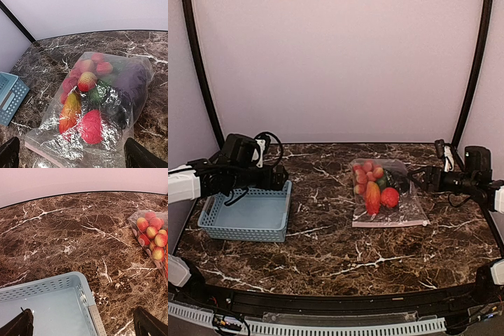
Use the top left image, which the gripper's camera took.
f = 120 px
### How far is the point at (23, 61) from me, looking through this camera? Report lengths in millimeters. Number only.
696

### Judging by depth only, is the fake food seen at (91, 126) nearer to the viewer than the point at (6, 4)? Yes or no?
yes

### Give me the range from the camera to the point at (81, 90). Report lengths in millimeters. Number only.
250

### Which is closer to where the photo was taken from, the point at (55, 60) or the point at (138, 76)?
point at (138, 76)

